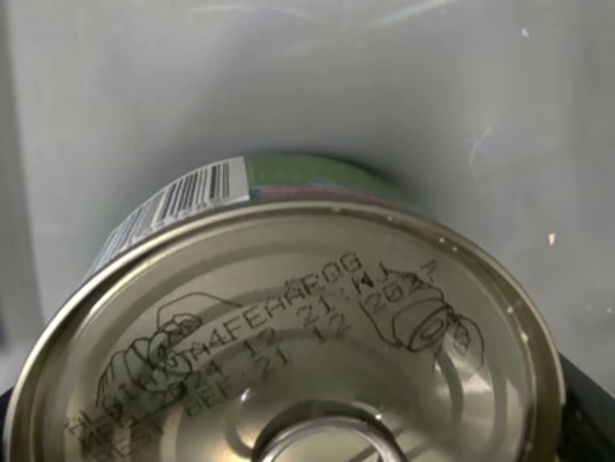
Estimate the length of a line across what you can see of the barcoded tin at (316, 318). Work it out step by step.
Actual size ≈ 5.9 cm
Opposite edges: (54, 318), (540, 318)
Size in pixels = 540 - 54 = 486 px
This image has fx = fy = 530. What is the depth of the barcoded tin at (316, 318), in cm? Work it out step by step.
Depth = focal length × actual size / size in pixels = 530 × 5.9 / 486 = 6.4 cm
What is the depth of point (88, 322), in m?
0.062
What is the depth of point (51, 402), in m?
0.063
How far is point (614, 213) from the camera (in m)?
0.102
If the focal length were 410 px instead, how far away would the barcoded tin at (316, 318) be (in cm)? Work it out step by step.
Depth = focal length × actual size / size in pixels = 410 × 5.9 / 486 = 5.0 cm
